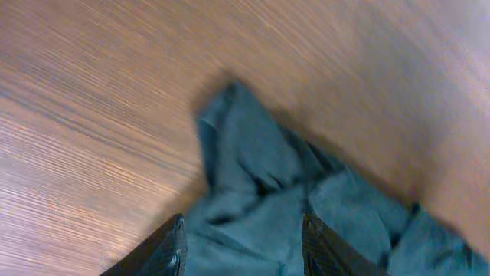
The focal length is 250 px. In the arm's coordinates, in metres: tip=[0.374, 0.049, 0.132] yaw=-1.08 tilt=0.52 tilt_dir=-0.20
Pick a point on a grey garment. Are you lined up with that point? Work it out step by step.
Grey garment: pixel (274, 179)
Going straight down, the gripper lands at: (191, 165)
Offset right in the image ≈ 0.072 m
Offset up in the image ≈ -0.012 m
Image right, in the arm's axes = (cos(yaw), sin(yaw)) = (cos(-1.08), sin(-1.08)) = (0.471, -0.882)
Image up, in the arm's axes = (-sin(yaw), cos(yaw)) = (0.882, 0.471)
Move = offset right · image right + offset up · image up = 0.072 · (0.471, -0.882) + (-0.012) · (0.882, 0.471) = (0.023, -0.069) m
New position = tip + move = (0.374, 0.049) + (0.023, -0.069) = (0.397, -0.020) m
Distance to move = √(0.023² + (-0.069)²) = 0.073 m
Lined up (within 0.02 m)? 0.073 ≥ 0.02, so no
